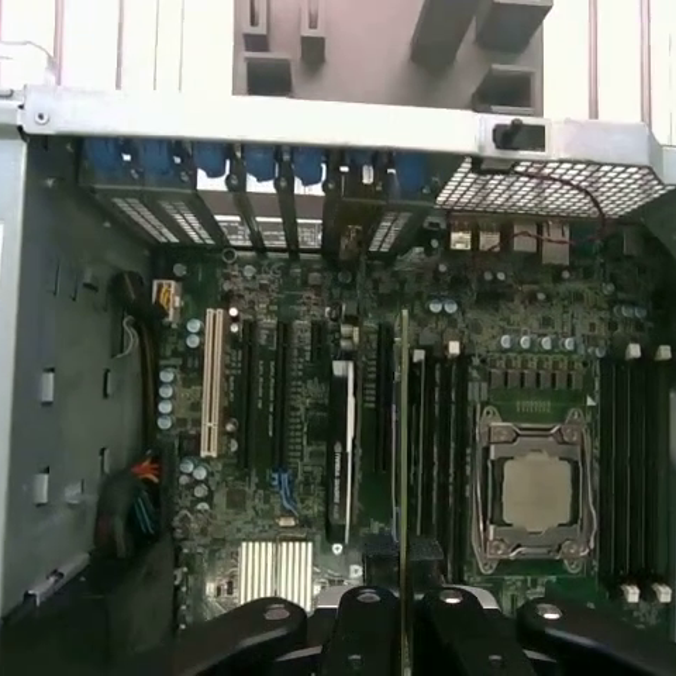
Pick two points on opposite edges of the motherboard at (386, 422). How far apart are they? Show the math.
Physical size ≈ 31.7 cm
Endpoints: (156, 424), (664, 421)
Size in the image = √((664 − 156)² + (424 − 421)²) = 508 px
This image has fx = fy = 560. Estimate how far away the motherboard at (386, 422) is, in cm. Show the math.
Depth = focal length × physical size / size in the image = 560 × 31.7 / 508 = 34.9 cm
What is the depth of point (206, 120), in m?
0.19
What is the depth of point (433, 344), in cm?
33.3
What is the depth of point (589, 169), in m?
0.25
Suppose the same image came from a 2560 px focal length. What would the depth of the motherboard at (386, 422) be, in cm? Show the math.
Depth = focal length × physical size / size in the image = 2560 × 31.7 / 508 = 159.7 cm
